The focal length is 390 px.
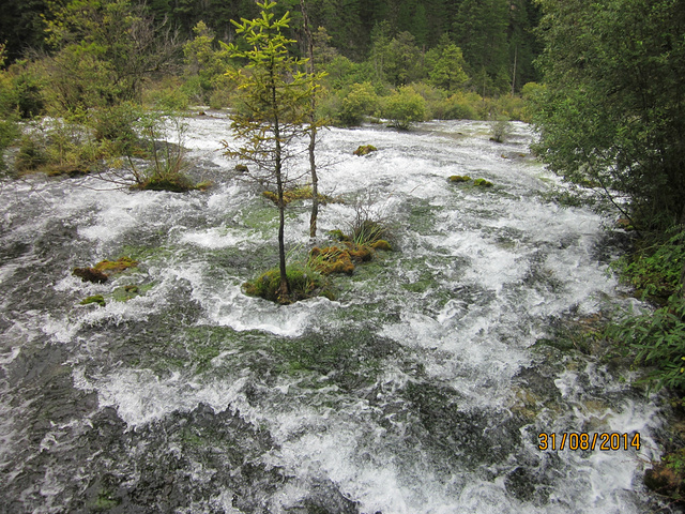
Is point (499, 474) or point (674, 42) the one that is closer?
point (499, 474)

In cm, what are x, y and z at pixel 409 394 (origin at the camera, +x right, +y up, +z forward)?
(78, -159, 450)

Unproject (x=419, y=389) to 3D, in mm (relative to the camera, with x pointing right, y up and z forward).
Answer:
(902, -1558, 4582)

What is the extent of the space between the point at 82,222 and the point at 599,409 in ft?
33.3

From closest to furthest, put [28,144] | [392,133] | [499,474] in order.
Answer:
[499,474] < [28,144] < [392,133]

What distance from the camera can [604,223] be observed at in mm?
8672

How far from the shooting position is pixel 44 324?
5508 millimetres

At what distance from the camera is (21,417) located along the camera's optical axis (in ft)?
13.3

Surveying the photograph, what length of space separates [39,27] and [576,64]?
34.3 metres

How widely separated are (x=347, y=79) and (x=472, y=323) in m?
27.9

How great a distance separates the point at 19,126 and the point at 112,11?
230 inches

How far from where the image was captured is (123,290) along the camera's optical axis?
641 centimetres

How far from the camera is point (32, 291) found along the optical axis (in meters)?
6.33

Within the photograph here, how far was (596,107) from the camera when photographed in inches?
257

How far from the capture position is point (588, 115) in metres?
6.61

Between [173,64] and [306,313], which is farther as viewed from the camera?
[173,64]

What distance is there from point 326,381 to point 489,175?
1055 centimetres

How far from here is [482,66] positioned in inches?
1721

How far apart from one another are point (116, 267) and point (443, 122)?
2382cm

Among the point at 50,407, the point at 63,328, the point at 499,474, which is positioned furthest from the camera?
the point at 63,328

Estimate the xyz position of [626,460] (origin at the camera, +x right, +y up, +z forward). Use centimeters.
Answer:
(263, -188, 359)

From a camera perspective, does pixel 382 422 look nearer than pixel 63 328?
Yes

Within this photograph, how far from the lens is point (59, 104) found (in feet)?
40.6
